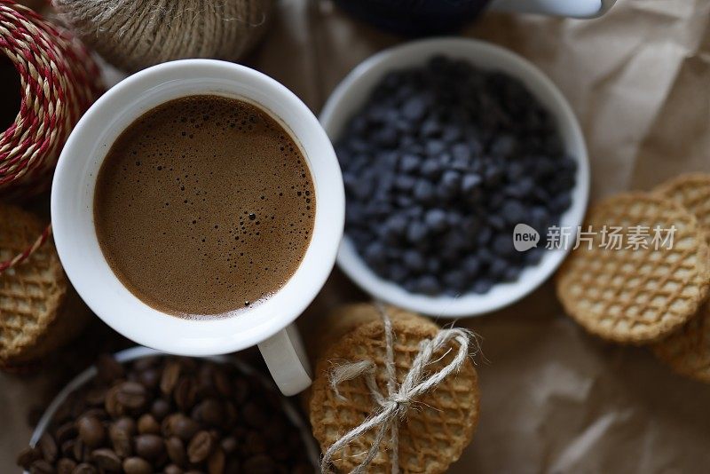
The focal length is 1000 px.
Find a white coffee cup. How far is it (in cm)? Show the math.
Pixel: (134, 310)
Edge pixels: (118, 83), (296, 392)
Span in pixels = √((296 - 118)² + (392 - 83)²) = 357 px
Physical span ≈ 10.8 cm
Distance from the camera = focal length × physical span / span in pixels = 1000 × 10.8 / 357 = 30.3 cm
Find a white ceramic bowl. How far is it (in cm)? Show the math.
Pixel: (488, 62)
Edge pixels: (440, 38), (475, 315)
Span in pixels = √((475 - 440)² + (315 - 38)²) = 279 px
Physical span ≈ 10.3 cm
Distance from the camera = focal length × physical span / span in pixels = 1000 × 10.3 / 279 = 36.9 cm
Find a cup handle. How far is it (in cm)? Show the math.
Pixel: (287, 360)
Edge pixels: (279, 331), (296, 392)
Span in pixels = √((296 - 279)² + (392 - 331)²) = 63 px
Physical span ≈ 2.0 cm
Distance from the camera = focal length × physical span / span in pixels = 1000 × 2.0 / 63 = 31.7 cm
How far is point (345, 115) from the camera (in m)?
0.377
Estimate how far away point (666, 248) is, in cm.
36.0
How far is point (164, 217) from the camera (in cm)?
31.1
